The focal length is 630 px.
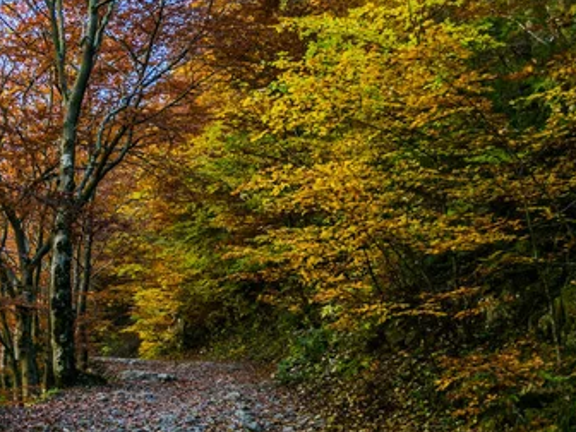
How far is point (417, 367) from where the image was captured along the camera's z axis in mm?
9254

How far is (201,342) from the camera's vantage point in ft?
72.6

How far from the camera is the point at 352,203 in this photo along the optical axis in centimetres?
767

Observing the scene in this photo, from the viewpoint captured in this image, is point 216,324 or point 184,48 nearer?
point 184,48

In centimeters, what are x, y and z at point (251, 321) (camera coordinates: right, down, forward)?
(-121, 334, 2023)

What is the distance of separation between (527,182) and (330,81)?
2475mm

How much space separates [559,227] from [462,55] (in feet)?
8.70

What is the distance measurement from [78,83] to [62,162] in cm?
157

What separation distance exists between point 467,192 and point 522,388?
2163 millimetres

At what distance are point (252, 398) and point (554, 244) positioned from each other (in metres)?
5.69

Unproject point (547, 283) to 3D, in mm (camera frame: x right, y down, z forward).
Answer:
(3010, 786, 7911)

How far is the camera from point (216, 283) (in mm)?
18504

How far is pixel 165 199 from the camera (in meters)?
15.2

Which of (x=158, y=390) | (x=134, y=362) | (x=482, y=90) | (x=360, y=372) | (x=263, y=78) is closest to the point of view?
(x=482, y=90)

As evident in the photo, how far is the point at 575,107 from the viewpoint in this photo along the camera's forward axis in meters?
7.20

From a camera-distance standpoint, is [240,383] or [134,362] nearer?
[240,383]

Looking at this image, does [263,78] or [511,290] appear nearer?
[511,290]

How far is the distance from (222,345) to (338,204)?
14.1 m

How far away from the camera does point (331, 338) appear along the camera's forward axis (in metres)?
12.6

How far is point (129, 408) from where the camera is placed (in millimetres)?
10080

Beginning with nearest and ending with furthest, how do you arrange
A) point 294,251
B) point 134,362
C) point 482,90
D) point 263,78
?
point 482,90
point 294,251
point 263,78
point 134,362

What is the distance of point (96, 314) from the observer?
65.0ft

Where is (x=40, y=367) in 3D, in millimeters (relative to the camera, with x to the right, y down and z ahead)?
(-7526, 4626, 18599)
